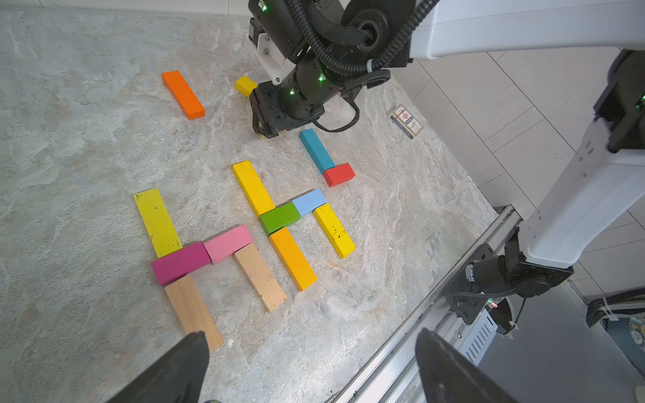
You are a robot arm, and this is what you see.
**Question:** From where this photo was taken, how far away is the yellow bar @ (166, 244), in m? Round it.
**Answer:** 0.28 m.

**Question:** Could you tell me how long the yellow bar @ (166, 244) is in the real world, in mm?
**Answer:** 86 mm.

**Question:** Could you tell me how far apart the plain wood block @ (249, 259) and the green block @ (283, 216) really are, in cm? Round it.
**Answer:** 8 cm.

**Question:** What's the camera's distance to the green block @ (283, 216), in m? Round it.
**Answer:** 0.35 m.

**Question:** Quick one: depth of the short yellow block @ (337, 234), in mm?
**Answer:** 376 mm.

